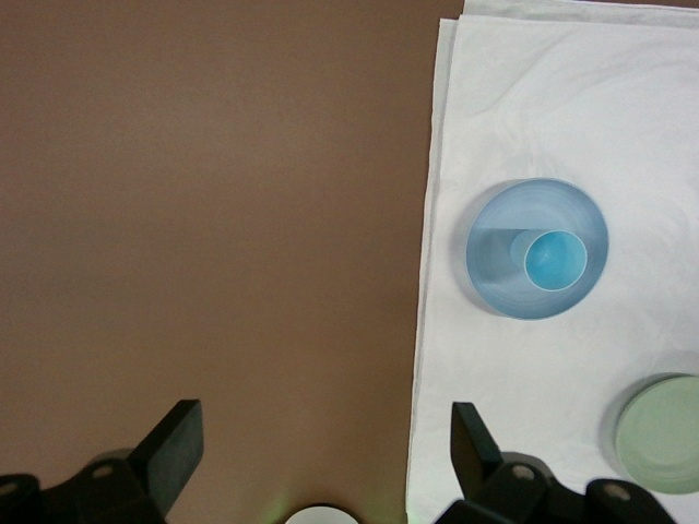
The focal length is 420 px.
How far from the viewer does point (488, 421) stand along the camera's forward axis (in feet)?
2.124

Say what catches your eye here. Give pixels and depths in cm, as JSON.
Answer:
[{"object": "blue plate", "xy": [493, 261], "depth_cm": 59.6}]

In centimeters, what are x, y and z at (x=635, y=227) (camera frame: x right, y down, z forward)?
(39.7, -5.5, 59.0)

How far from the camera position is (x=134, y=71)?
0.557 m

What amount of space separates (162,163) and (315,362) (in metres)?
0.357

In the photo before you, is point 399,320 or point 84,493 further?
point 399,320

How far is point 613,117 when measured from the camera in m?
0.561

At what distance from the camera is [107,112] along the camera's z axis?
0.567 meters

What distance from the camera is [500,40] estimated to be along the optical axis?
543 millimetres

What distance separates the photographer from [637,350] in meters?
0.626

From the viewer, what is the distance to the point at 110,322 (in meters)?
0.623

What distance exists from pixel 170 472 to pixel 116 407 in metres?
0.628

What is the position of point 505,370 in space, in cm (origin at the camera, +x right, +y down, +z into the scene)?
(22.8, 15.6, 63.2)

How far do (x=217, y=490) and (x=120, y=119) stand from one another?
57.8cm

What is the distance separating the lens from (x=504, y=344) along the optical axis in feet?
2.048

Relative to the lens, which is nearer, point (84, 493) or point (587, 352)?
point (84, 493)

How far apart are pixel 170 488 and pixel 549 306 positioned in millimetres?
581

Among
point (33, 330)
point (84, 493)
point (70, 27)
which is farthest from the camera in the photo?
point (33, 330)
